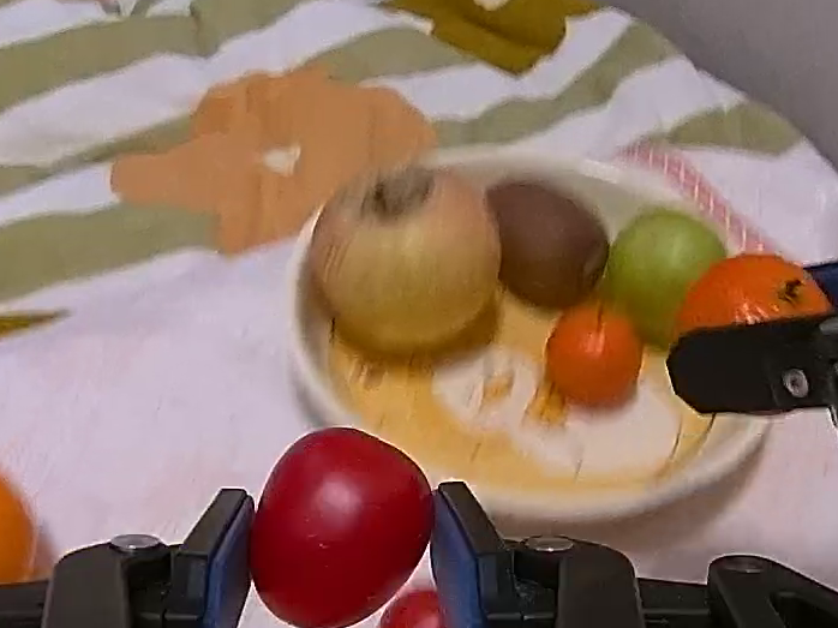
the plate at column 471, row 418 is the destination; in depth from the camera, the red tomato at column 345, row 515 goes farther
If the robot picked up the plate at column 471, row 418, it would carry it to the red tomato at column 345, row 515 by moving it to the left in the frame.
